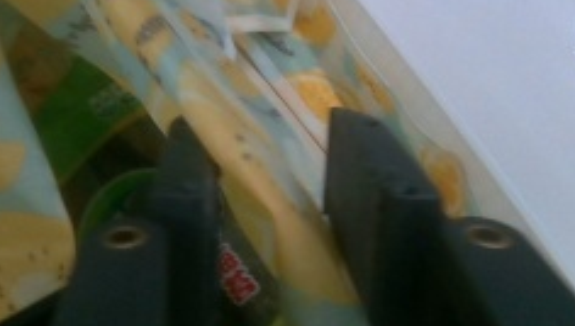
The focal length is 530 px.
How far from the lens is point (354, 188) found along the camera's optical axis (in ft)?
0.28

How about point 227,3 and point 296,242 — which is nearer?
point 296,242

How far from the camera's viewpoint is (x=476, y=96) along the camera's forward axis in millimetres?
252

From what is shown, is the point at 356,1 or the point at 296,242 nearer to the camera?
the point at 296,242

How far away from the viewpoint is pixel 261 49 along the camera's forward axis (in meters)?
0.23

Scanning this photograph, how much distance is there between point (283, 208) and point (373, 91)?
0.503 feet

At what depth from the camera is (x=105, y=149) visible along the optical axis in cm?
19.3

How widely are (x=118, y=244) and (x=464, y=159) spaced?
16.3 centimetres

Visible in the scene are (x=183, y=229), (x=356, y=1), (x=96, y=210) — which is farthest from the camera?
(x=356, y=1)

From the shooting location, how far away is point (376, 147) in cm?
8.8

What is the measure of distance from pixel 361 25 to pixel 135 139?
0.11 m

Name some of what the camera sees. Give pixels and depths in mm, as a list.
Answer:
- green packet (84, 115): 193 mm
- white tray (534, 42): 266 mm

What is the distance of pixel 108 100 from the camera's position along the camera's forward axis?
0.639 feet

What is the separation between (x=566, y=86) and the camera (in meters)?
0.26

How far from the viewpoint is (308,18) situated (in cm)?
24.4

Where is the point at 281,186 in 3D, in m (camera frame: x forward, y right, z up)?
(0.091, -0.001, -0.004)

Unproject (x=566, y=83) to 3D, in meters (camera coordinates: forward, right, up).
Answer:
(0.260, 0.128, 0.038)

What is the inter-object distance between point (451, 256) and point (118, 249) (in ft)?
0.14
